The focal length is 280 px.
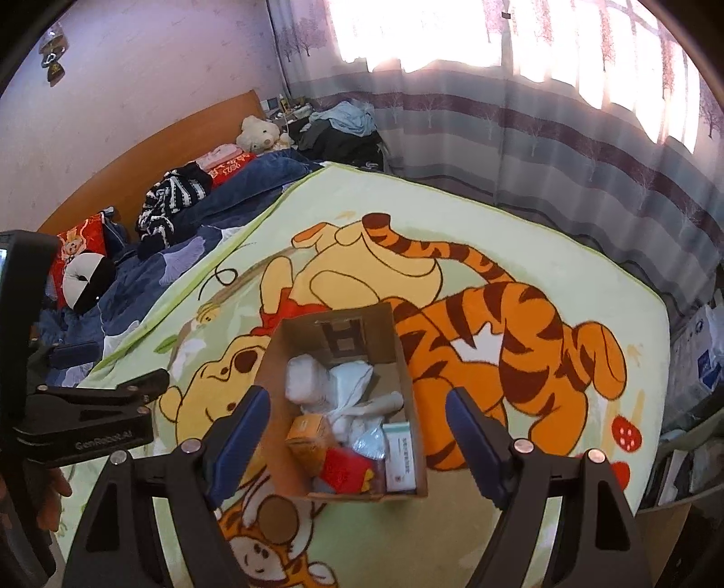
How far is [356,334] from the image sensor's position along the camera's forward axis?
0.377m

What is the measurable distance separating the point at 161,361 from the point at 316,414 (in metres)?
0.450

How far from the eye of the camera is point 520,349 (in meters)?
0.441

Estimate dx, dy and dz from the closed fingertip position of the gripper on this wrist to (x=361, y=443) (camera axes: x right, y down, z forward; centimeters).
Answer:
(0.5, 12.3, 18.4)

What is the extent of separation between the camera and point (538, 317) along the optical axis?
473 mm

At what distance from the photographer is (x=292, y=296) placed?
0.590 metres

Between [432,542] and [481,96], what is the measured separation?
4.235ft

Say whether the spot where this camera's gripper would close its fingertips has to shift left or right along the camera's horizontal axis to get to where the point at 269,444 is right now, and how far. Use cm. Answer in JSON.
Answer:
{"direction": "left", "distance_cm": 9.7}

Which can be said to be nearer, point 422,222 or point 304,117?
point 422,222

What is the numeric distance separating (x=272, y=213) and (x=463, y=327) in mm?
699

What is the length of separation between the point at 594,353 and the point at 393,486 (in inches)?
18.30

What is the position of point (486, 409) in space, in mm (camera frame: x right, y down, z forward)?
(206, 154, 390)

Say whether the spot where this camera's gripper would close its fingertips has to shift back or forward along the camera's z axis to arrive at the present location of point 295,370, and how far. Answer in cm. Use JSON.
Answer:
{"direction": "forward", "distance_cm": 22.0}

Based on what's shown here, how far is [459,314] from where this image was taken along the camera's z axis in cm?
50.3

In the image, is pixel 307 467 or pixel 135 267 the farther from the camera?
pixel 135 267

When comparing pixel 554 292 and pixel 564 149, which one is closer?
pixel 554 292

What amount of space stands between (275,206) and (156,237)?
484 millimetres

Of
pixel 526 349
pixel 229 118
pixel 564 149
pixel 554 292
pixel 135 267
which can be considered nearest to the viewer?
pixel 526 349

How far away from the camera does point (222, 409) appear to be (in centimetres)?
43.6

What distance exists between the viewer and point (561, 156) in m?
0.688

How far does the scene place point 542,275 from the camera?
533mm

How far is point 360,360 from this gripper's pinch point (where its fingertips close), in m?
0.295

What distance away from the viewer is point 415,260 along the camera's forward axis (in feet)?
2.010

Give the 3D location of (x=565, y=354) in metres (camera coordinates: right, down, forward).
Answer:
(0.396, 0.081, 0.416)

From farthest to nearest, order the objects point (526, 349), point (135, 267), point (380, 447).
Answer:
1. point (135, 267)
2. point (526, 349)
3. point (380, 447)

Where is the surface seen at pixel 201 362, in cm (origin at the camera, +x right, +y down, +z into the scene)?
(-32.0, 10.3, 50.4)

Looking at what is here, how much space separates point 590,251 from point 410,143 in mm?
906
